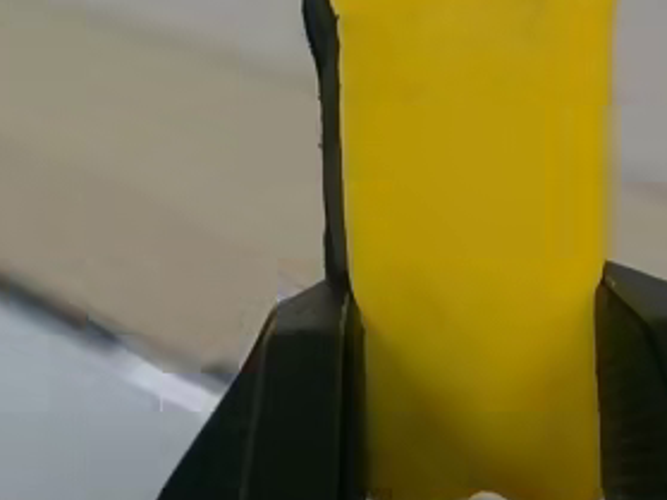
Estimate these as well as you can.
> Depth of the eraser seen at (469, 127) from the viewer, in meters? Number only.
0.092
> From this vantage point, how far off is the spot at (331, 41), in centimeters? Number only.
9.8
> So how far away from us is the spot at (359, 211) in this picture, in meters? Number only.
0.092
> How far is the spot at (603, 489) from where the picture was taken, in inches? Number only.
3.6
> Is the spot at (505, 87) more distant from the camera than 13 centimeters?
no
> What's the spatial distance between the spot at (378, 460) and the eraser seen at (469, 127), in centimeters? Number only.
3.3
